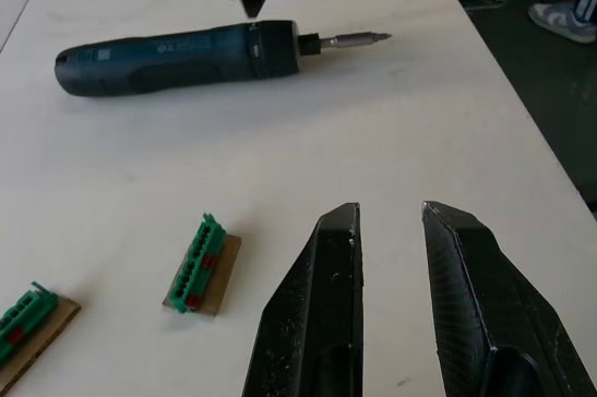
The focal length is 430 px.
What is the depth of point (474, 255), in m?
0.073
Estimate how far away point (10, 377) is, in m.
0.193
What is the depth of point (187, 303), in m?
0.201
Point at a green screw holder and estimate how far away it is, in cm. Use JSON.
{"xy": [188, 291], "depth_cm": 20.1}
